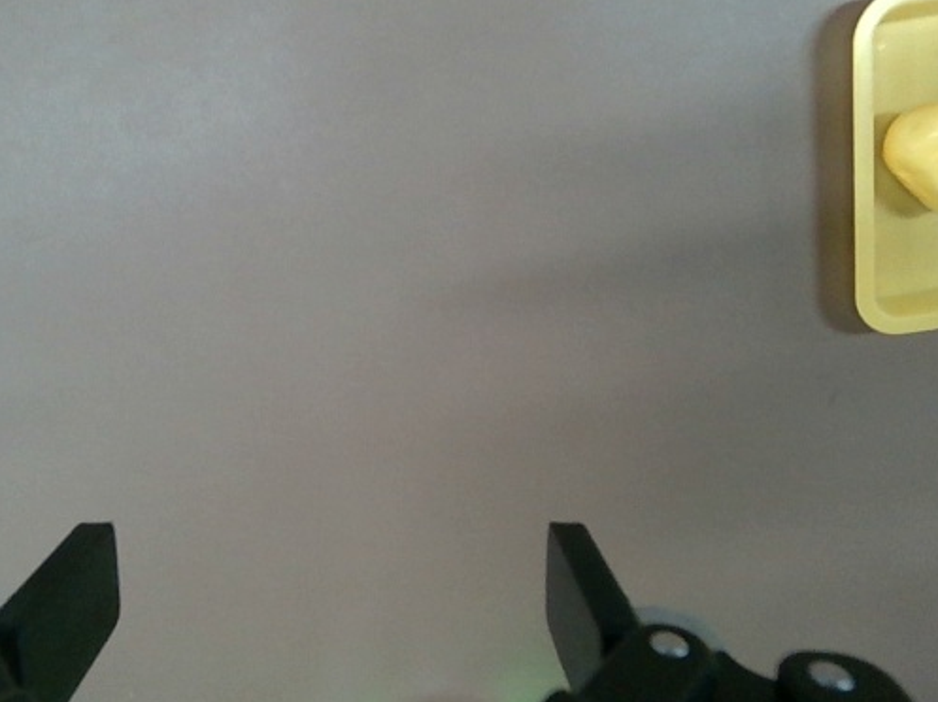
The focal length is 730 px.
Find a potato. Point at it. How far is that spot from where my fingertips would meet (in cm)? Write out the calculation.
Where the fingertips would meet: at (333, 571), depth ≈ 16.4 cm
Potato: at (935, 155), depth ≈ 53.0 cm
Ahead = object depth − fingertip depth = 53.0 − 16.4 = 36.6 cm
Right of the fingertips ≈ 41.7 cm
Down from the fingertips ≈ -16.4 cm
Total distance = √(ahead² + right² + down²) = √(36.6² + 41.7² + (-16.4)²) = 57.9 cm
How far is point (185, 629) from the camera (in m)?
0.672
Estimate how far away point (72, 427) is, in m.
0.633
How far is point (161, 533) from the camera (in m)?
0.652
